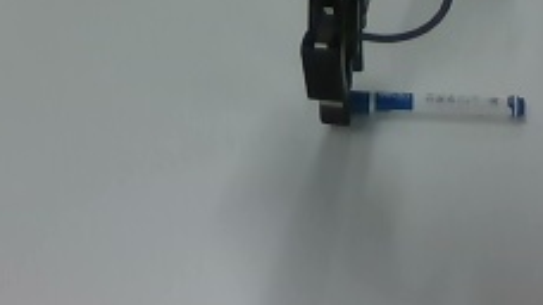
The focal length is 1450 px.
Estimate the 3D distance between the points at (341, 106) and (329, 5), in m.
0.090
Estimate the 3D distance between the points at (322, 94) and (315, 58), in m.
0.042
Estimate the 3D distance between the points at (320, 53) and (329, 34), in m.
0.016
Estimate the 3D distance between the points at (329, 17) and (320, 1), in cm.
1.4
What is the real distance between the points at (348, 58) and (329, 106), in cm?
4.2
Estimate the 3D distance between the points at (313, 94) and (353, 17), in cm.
5.9
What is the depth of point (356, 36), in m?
0.997
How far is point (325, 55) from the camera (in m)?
0.961
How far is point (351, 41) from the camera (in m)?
0.999
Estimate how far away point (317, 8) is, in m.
0.975
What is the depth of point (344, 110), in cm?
103.4
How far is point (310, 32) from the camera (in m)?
1.006
